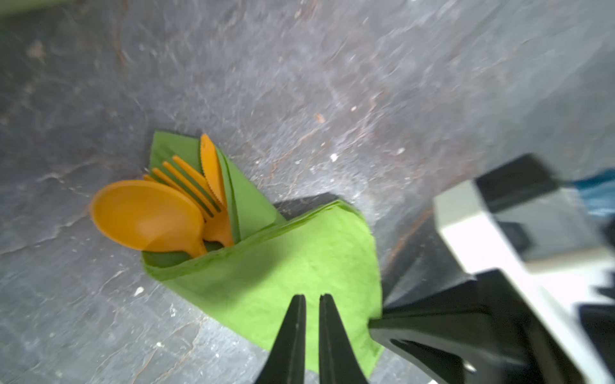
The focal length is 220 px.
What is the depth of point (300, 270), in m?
0.137
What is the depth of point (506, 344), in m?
0.107
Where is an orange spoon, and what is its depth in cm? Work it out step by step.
Position in the image: (142, 213)
Opposite edges: (145, 250), (154, 182)
Apparent span = sqrt((154 - 145)^2 + (250 - 182)^2) = 69 px
True span: about 3.4 cm
Distance = focal length * true span / apparent span = 220 * 3.4 / 69 = 10.8 cm
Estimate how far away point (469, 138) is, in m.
0.177
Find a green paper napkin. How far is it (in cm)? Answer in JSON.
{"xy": [310, 255], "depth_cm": 13.8}
